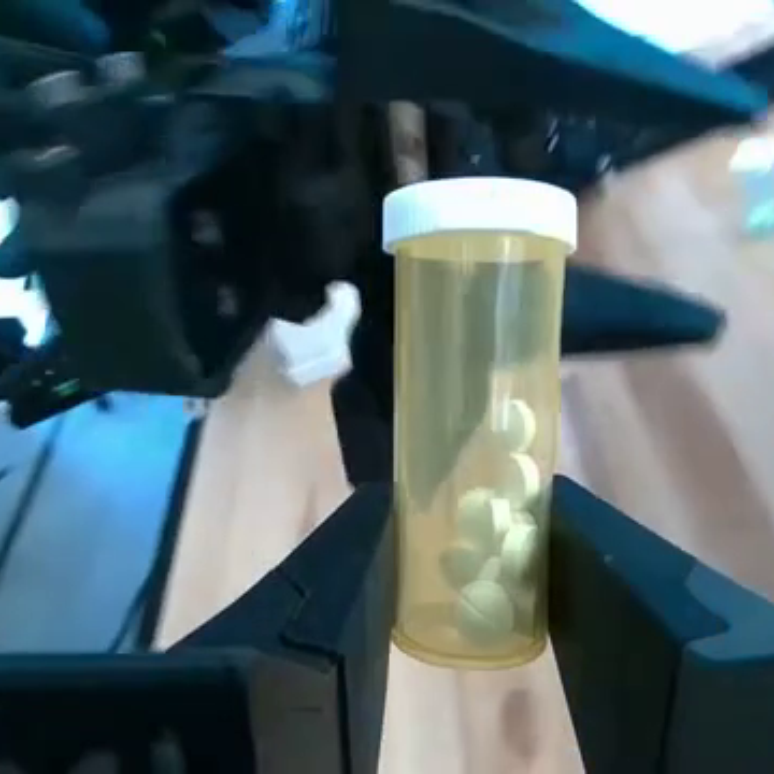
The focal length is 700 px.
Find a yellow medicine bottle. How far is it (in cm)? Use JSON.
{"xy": [478, 228], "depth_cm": 9.0}
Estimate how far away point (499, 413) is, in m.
0.092
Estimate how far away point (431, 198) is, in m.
0.091
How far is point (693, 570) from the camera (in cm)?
7.3
